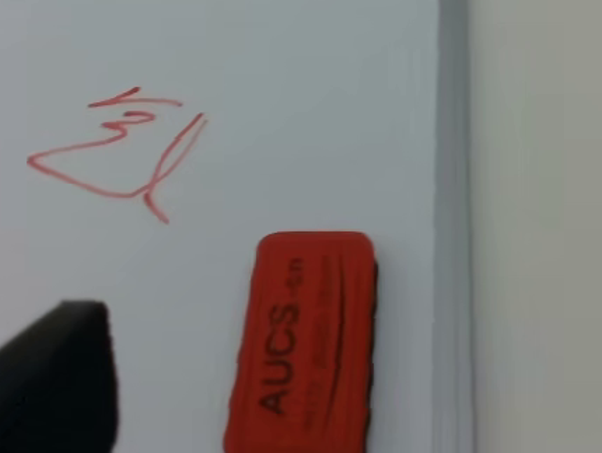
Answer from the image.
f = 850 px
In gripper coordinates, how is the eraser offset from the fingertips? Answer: left 0.03 metres, then down 0.16 metres, then forward 0.21 metres
